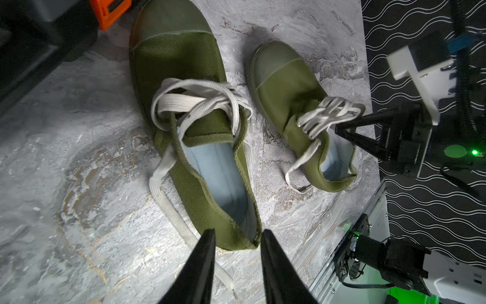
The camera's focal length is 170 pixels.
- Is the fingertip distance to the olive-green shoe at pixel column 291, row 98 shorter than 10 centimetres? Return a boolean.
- false
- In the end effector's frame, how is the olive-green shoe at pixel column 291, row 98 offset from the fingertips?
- right by 7.3 centimetres, up by 3.4 centimetres, forward by 17.7 centimetres
